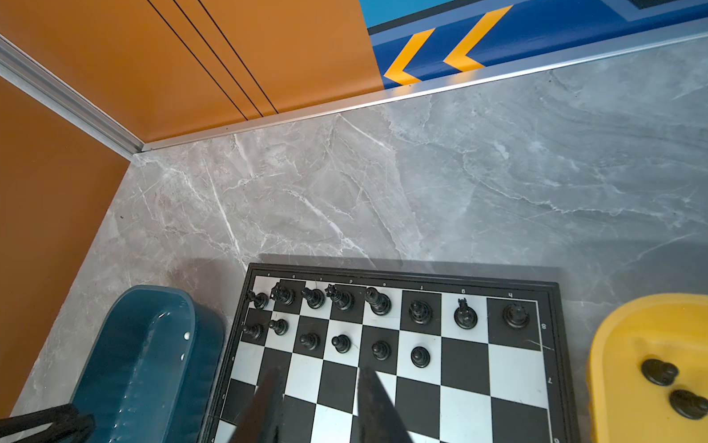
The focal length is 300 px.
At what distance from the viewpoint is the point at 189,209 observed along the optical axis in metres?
0.487

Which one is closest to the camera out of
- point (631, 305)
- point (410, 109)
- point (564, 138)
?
point (631, 305)

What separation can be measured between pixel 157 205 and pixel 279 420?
1.871ft

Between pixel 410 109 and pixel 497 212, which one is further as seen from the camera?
pixel 410 109

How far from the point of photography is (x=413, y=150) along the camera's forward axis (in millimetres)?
386

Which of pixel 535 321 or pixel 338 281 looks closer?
pixel 535 321

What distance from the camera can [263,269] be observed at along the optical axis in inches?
14.25

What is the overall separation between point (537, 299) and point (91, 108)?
32.38 inches

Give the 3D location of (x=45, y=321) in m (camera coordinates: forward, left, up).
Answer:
(0.499, 0.578, -0.176)

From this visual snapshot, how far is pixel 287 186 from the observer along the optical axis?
433mm

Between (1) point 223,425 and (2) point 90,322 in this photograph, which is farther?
(2) point 90,322

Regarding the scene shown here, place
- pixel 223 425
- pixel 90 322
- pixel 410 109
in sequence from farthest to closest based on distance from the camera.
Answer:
pixel 90 322 → pixel 410 109 → pixel 223 425

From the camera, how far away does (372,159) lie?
401 millimetres

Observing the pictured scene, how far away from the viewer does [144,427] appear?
34.8 centimetres

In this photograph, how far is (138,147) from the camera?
663 millimetres

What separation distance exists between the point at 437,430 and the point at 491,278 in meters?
0.123

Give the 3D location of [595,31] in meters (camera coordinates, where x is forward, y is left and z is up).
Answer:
(0.377, -0.277, 0.207)

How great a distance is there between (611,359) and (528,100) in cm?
25.1

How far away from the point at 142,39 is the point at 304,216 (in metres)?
0.375

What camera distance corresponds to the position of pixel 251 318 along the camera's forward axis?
1.114 ft

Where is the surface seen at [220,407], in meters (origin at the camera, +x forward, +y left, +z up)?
(0.307, 0.143, -0.183)

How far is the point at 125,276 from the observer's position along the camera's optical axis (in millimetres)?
475

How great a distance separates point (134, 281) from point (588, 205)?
609 mm
